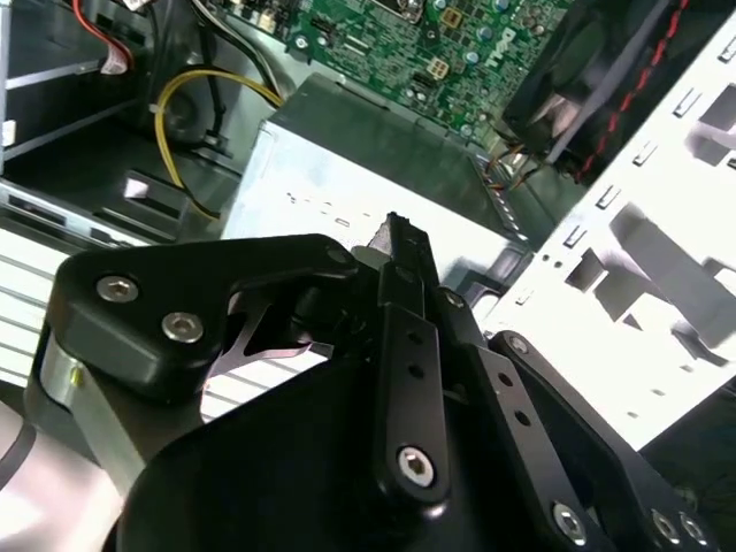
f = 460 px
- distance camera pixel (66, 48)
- 25.6 centimetres.
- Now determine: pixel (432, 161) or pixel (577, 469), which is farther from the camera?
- Pixel (432, 161).
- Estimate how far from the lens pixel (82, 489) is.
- 40.1 centimetres.
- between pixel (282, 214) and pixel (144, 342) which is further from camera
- Pixel (282, 214).
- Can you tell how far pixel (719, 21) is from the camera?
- 16.7 centimetres.
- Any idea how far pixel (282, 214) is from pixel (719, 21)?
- 19.1 centimetres.
